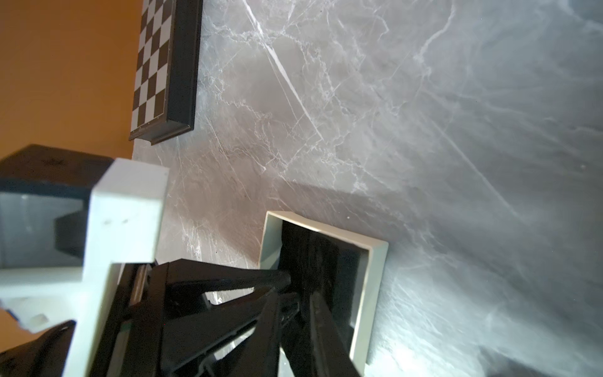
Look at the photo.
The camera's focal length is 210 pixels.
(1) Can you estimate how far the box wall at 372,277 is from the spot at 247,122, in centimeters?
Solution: around 19.4 cm
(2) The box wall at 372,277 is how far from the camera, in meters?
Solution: around 0.124 m
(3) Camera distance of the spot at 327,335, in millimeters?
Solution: around 70 mm
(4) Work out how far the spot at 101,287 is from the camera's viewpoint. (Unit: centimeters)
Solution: around 7.4 cm
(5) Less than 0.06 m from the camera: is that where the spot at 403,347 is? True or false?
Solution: false
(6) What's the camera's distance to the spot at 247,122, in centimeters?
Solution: around 24.2 cm
